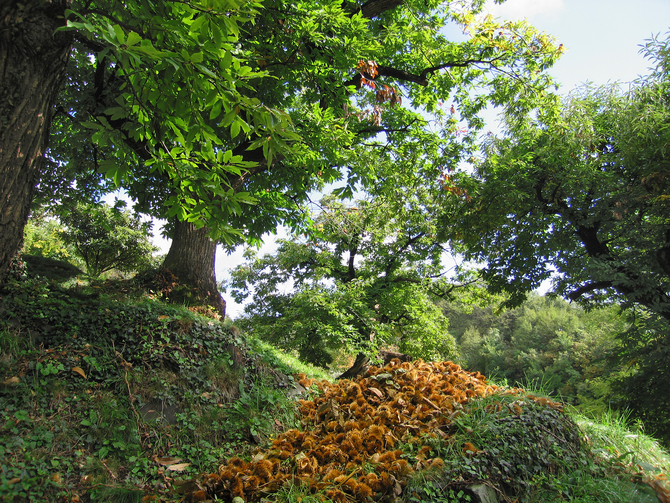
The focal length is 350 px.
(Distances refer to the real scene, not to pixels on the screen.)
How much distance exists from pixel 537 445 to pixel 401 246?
10998 millimetres

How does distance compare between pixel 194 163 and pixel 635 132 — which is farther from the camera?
pixel 635 132

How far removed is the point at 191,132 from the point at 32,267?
5066 mm

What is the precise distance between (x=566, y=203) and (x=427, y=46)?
6546mm

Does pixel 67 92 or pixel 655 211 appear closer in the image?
pixel 67 92

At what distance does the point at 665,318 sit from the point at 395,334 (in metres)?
7.94

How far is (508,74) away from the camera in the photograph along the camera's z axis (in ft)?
27.4

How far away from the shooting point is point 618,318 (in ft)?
50.5

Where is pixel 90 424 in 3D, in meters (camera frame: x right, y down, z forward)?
(-2.25, 1.60, 3.23)

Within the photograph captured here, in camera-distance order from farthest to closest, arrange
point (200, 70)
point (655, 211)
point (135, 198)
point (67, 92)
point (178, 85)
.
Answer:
point (655, 211) → point (135, 198) → point (67, 92) → point (178, 85) → point (200, 70)

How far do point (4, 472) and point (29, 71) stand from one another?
119 inches

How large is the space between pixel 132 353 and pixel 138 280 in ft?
7.86

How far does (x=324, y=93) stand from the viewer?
5668 millimetres

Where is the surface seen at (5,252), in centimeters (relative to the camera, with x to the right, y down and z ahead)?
(-282, 1, 300)

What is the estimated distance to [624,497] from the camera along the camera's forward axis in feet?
9.06

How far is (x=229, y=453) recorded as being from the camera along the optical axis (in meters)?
3.68

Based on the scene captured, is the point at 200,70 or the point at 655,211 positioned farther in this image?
the point at 655,211

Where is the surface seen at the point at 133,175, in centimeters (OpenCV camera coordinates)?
(-328, -123, 571)

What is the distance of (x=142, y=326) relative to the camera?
4383 millimetres

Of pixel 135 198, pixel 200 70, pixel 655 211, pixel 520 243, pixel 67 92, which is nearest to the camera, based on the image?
pixel 200 70

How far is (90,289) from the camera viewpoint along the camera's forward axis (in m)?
5.07

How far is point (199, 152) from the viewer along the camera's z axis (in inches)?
128

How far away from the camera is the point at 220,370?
4543 millimetres
